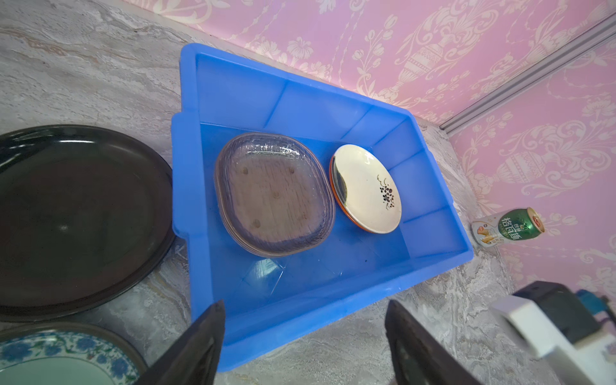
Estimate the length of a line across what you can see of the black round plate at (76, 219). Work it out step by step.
True span ≈ 14.9 cm
Edges: (87, 125), (87, 309)
Apparent span = 309 - 125 = 184 px
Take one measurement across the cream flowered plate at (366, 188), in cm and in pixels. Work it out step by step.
True span ≈ 15.4 cm
Edges: (337, 149), (392, 231)
Apparent span = √((392 - 337)² + (231 - 149)²) = 99 px
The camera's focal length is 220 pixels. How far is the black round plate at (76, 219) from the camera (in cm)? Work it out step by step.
Distance from the camera = focal length × true span / apparent span = 220 × 14.9 / 184 = 17.8 cm
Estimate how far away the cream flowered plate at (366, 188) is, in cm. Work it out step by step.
Distance from the camera = focal length × true span / apparent span = 220 × 15.4 / 99 = 34.2 cm
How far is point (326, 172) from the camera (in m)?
0.352
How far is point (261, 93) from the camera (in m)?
0.251
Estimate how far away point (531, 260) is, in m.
0.572
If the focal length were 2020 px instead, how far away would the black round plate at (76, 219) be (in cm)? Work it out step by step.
Distance from the camera = focal length × true span / apparent span = 2020 × 14.9 / 184 = 163.6 cm
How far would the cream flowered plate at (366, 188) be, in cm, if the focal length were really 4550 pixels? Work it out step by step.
Distance from the camera = focal length × true span / apparent span = 4550 × 15.4 / 99 = 707.8 cm
